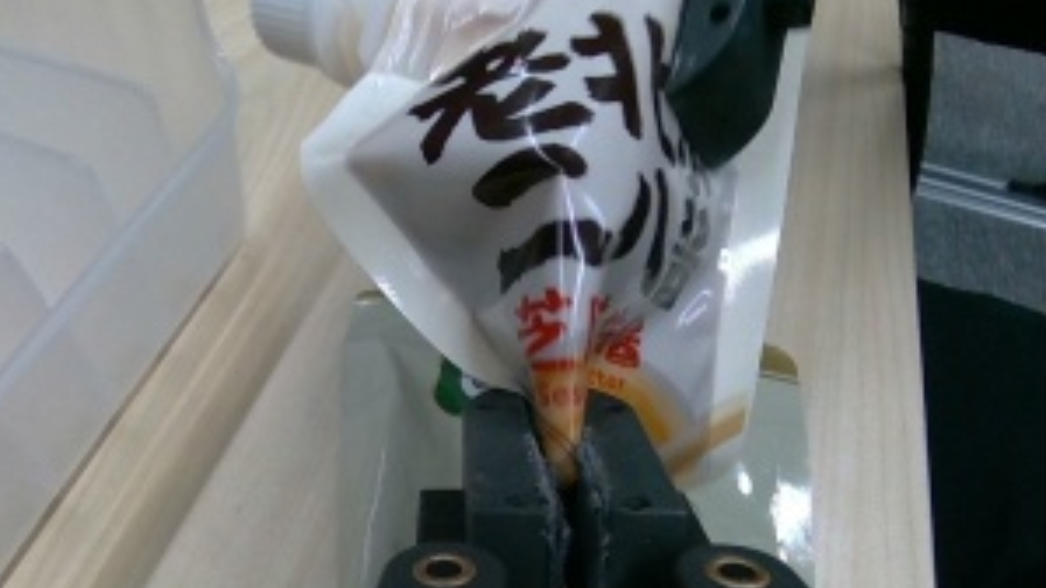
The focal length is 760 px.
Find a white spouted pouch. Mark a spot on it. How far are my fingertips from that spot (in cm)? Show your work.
Where the fingertips would meet: pixel (540, 453), depth ≈ 11.4 cm
White spouted pouch: pixel (523, 204), depth ≈ 9.0 cm
Forward = object depth - fingertip depth = 9.0 - 11.4 = -2.4 cm
Right of the fingertips ≈ -0.4 cm
Down from the fingertips ≈ -3.1 cm
Straight-line distance = √(forward² + right² + down²) = √((-2.4)² + (-0.4)² + (-3.1)²) = 3.9 cm
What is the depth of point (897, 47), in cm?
31.8
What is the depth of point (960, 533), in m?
0.28
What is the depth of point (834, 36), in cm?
31.9
